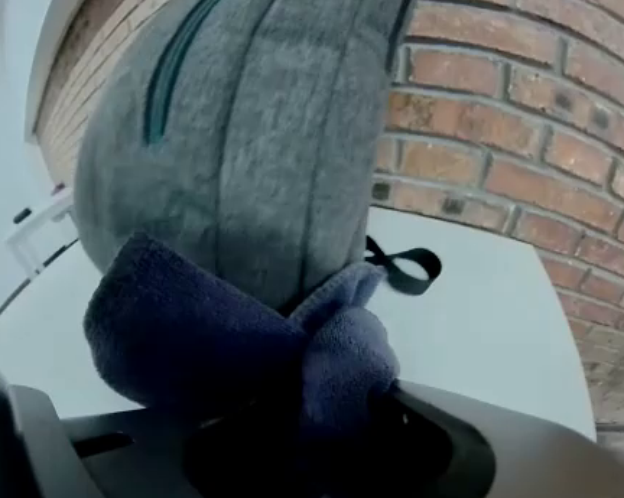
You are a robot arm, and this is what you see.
the spot at (347,335) depth estimate (m) = 0.092
the spot at (422,172) depth estimate (m) = 0.274
the spot at (509,371) depth estimate (m) = 0.110
